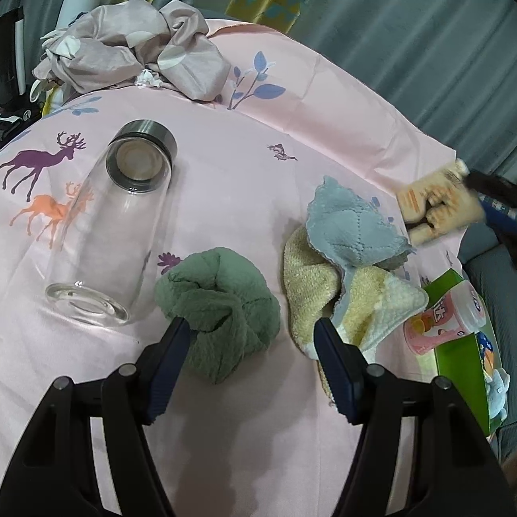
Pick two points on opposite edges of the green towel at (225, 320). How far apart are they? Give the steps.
Physical span ≈ 8.0 cm
Opposite edges: (182, 260), (250, 355)
Span in the image = sqrt((250 - 182)^2 + (355 - 260)^2) = 117 px
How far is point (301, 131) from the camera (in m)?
0.473
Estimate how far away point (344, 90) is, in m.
0.421
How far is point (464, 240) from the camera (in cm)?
64.7
